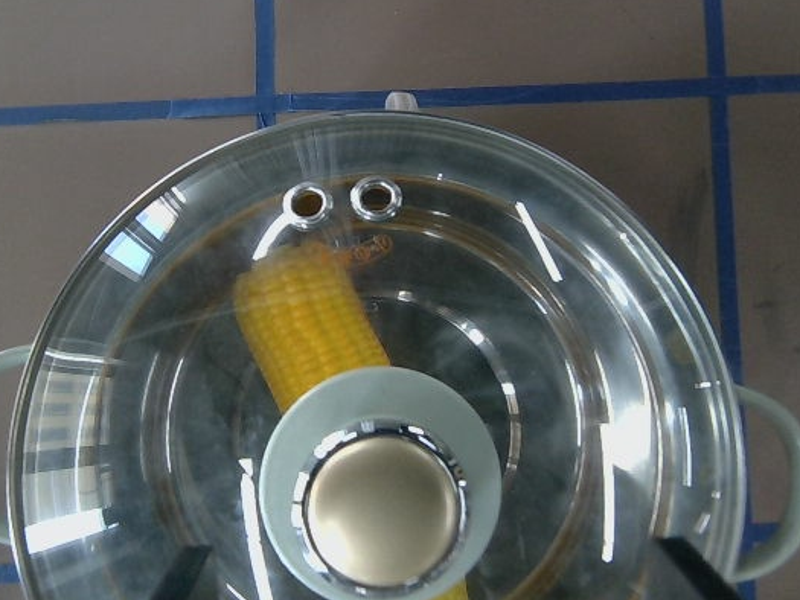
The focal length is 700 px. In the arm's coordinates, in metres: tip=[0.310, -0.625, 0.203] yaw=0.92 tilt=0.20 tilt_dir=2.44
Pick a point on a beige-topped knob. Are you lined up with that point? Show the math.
Beige-topped knob: at (386, 507)
Where the gripper would land: (425, 548)
Gap right in the image ≈ -0.009 m
Gap up in the image ≈ 0.010 m
Image right, in the arm's axes = (cos(yaw), sin(yaw)) = (cos(0.92), sin(0.92)) = (0.606, 0.796)
Image up, in the arm's axes = (-sin(yaw), cos(yaw)) = (-0.796, 0.606)
Move = gap right × image right + gap up × image up = -0.009 × (0.606, 0.796) + 0.010 × (-0.796, 0.606) = (-0.013, -0.001) m
New position = tip + move = (0.310, -0.625) + (-0.013, -0.001) = (0.297, -0.626) m
Length of the move = √((-0.013)² + (-0.001)²) = 0.013 m
Lined up (within 0.02 m)? 0.013 < 0.02, so yes
